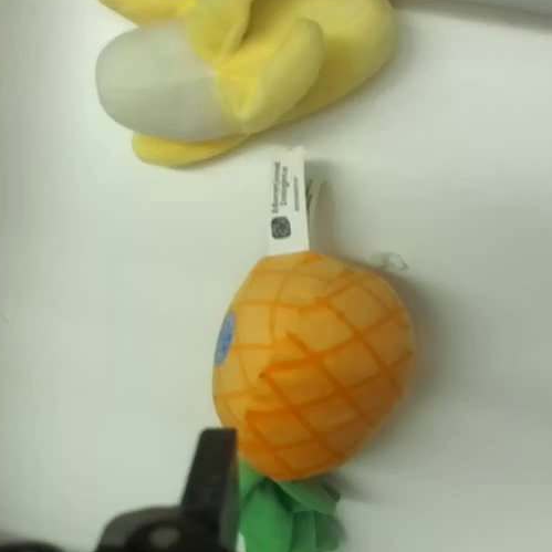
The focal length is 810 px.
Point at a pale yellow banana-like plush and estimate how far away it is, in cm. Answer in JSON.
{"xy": [245, 51], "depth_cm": 32.9}
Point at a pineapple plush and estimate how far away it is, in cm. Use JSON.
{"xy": [314, 353], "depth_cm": 32.3}
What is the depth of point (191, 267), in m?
0.394
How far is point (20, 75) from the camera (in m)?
0.387
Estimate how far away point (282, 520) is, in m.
0.384
